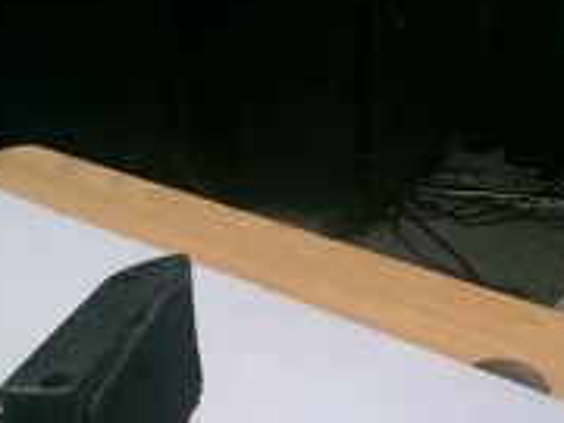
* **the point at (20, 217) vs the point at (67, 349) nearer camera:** The point at (67, 349)
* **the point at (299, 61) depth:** 150.6 cm
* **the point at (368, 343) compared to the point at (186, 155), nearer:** The point at (368, 343)
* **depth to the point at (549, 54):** 187.8 cm
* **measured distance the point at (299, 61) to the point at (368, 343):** 119.7 cm
